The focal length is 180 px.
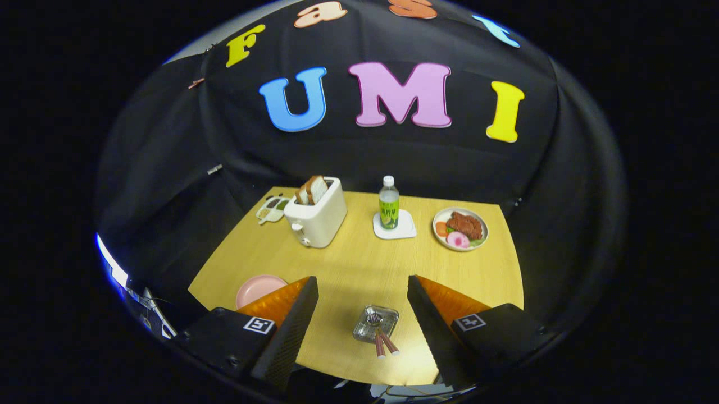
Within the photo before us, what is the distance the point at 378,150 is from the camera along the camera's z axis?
0.704 metres

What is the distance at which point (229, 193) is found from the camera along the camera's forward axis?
1.029m

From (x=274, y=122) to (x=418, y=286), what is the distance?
0.906 meters

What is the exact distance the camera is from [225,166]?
0.946m

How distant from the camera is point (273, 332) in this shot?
0.063 metres

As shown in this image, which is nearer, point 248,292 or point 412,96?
point 248,292

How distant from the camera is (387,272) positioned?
47.8cm

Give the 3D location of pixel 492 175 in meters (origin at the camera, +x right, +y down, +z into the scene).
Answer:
(0.558, -0.166, 0.643)

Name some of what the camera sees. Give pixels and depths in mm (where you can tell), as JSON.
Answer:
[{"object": "pink plate", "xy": [257, 288], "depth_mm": 447}, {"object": "wooden table", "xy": [360, 258], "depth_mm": 532}, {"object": "green bottle", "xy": [388, 205], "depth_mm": 516}, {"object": "small flat tray", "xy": [272, 209], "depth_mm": 792}, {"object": "white toaster", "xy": [317, 219], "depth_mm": 505}, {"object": "small wire cutlery holder", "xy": [375, 324]}]

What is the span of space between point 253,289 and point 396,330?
0.432 metres

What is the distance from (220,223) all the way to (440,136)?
1.381m

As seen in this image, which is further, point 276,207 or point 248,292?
point 276,207

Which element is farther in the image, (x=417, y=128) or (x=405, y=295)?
(x=417, y=128)

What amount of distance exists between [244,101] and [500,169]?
1.263m

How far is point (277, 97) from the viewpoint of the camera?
0.596m

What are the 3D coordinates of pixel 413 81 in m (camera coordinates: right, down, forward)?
(0.169, -0.503, 0.463)

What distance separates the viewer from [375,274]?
48.0cm

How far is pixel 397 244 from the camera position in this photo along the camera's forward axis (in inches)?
21.92
